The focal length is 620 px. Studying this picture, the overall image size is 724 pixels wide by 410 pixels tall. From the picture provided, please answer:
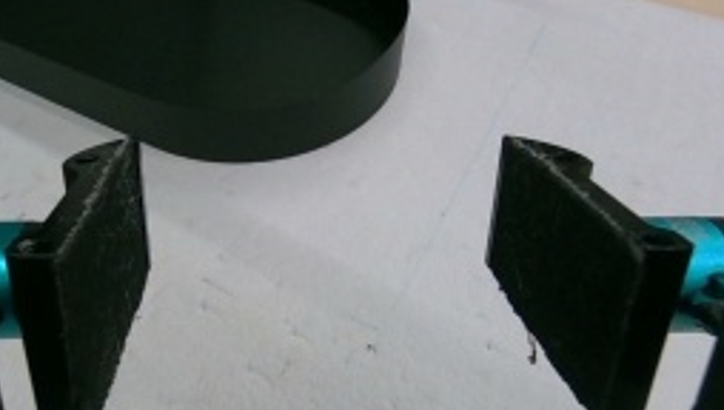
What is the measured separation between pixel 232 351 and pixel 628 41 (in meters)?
0.25

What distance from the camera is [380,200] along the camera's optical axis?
0.822ft

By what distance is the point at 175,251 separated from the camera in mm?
227

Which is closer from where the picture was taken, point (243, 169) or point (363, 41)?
point (243, 169)

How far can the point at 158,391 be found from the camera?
19.1 cm

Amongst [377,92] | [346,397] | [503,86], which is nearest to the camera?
[346,397]

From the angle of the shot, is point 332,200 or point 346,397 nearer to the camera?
point 346,397

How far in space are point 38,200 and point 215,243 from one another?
0.257 feet

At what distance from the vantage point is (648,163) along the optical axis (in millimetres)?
275

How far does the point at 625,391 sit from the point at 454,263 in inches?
5.88

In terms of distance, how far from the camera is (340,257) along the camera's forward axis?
0.759ft

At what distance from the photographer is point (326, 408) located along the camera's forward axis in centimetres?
19.3

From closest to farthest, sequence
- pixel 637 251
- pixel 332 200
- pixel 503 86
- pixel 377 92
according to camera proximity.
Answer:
pixel 637 251 → pixel 332 200 → pixel 377 92 → pixel 503 86

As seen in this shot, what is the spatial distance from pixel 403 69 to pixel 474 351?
0.15 metres

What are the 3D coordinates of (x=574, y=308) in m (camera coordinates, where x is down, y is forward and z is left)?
(0.015, 0.091, -0.029)

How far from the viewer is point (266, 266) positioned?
226mm

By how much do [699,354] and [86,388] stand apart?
203 mm

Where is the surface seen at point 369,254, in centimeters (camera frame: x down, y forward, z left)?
(1.9, 23.3, -0.2)

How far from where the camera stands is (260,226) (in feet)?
0.78

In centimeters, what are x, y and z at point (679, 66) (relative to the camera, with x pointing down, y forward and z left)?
(-6.6, 32.1, -14.9)

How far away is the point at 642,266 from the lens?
0.08m

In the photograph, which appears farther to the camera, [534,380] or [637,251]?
[534,380]
